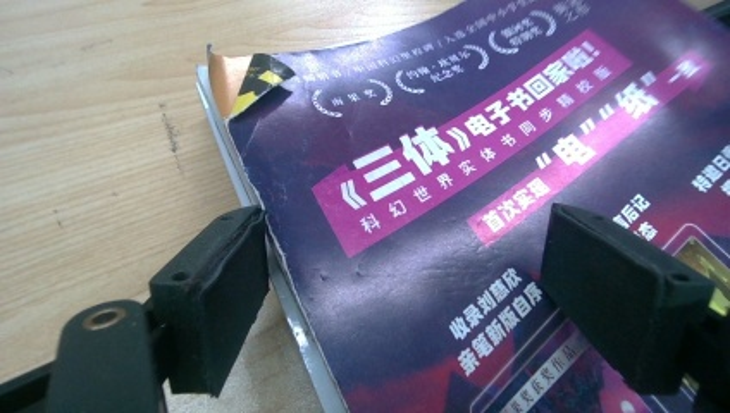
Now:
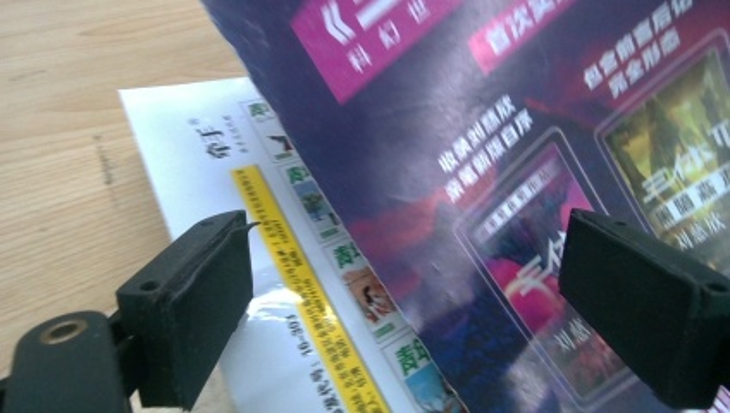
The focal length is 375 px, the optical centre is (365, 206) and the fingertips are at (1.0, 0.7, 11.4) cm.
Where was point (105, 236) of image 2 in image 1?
[173, 202]
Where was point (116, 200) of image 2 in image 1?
[181, 167]
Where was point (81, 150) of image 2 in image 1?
[148, 117]
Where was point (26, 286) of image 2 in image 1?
[101, 248]
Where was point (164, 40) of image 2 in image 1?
[223, 10]
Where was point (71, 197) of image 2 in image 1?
[139, 163]
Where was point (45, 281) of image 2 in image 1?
[119, 244]
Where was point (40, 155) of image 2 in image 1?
[110, 122]
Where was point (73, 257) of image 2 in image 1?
[143, 222]
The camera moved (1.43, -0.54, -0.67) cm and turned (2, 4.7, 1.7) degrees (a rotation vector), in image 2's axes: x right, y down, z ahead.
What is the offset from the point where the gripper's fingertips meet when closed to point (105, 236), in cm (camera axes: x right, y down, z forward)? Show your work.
In image 1: (173, 202)
Lens distortion: small
With the camera's turn undone = (173, 202) rotated by (-2, -4.7, -1.7) degrees = (132, 222)
Parallax in x = 132 − 105 = 27 px
Pixels from centre = 132 − 365 = -233 px
Depth = (focal length × move right − pixels from centre × move ahead) ÷ parallax = (375 × 1.43 − (-233) × (-0.67)) ÷ 27 = (536.25 − 156.11) ÷ 27 = 380.14 ÷ 27 = 14.1 cm
Right of the camera = (x − centre x) × depth ÷ focal length = (105 − 365) × 14.1 ÷ 375 = -9.8 cm
Down from the camera = (y − centre y) × depth ÷ focal length = (236 − 206) × 14.1 ÷ 375 = 1.1 cm
Offset = (right, down, depth) − fingertips = (-9.8, 1.1, 14.1) − (1.0, 0.7, 11.4) = (-10.8, 0.4, 2.7) cm
Is that point where the fingertips would close? no
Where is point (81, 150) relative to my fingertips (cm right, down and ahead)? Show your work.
In image 1: (148, 117)
Lens distortion: small
With the camera's turn undone = (148, 117) rotated by (-2, -4.7, -1.7) degrees = (104, 134)
Parallax in x = 104 − 81 = 23 px
Pixels from centre = 104 − 365 = -261 px
Depth = (focal length × move right − pixels from centre × move ahead) ÷ parallax = (375 × 1.43 − (-261) × (-0.67)) ÷ 23 = (536.25 − 174.87) ÷ 23 = 361.38 ÷ 23 = 15.7 cm
Right of the camera = (x − centre x) × depth ÷ focal length = (81 − 365) × 15.7 ÷ 375 = -11.9 cm
Down from the camera = (y − centre y) × depth ÷ focal length = (150 − 206) × 15.7 ÷ 375 = -2.3 cm
Offset = (right, down, depth) − fingertips = (-11.9, -2.3, 15.7) − (1.0, 0.7, 11.4) = (-12.9, -3.0, 4.3) cm
Is that point where the fingertips would close? no
